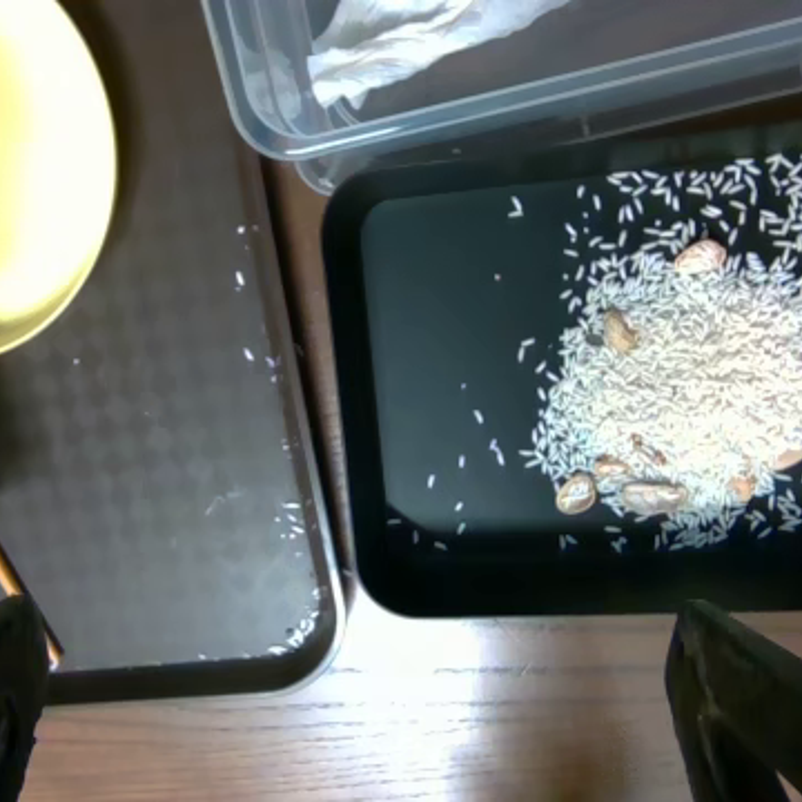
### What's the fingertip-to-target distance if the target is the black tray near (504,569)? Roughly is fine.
26 cm.

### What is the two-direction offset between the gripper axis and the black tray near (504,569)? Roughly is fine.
7 cm to the right; 14 cm down.

